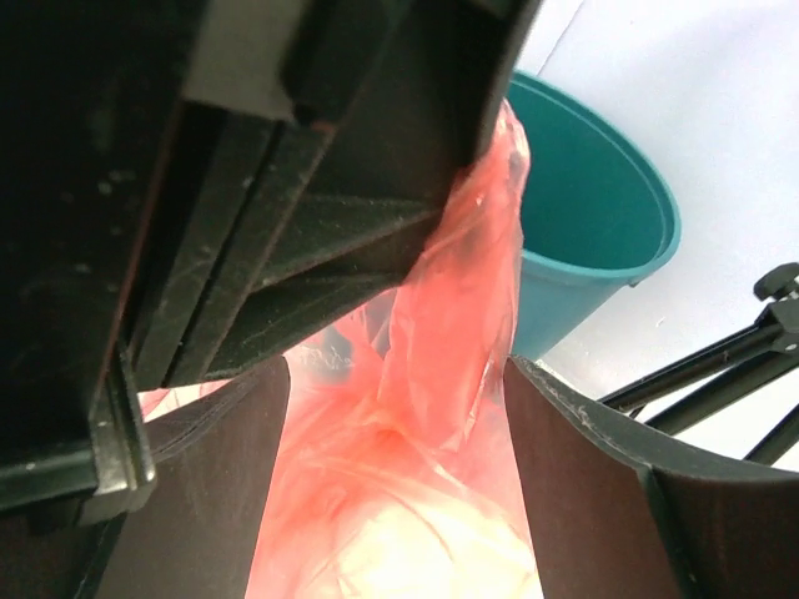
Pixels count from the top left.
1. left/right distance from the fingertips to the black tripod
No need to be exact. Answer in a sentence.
It's 20 cm to the right.
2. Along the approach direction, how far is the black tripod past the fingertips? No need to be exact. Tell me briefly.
Approximately 7 cm.
